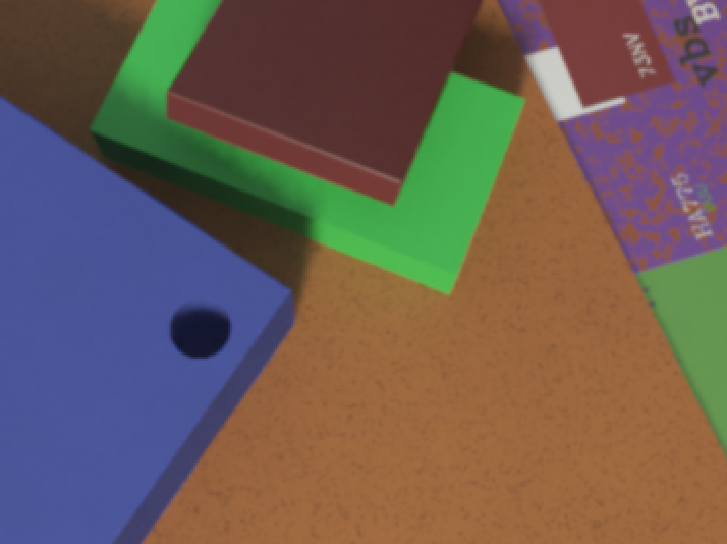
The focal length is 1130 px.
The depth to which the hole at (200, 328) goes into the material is 28 mm.
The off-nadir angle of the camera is 15 deg.
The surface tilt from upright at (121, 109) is 90 deg.
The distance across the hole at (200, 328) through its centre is 16 mm.
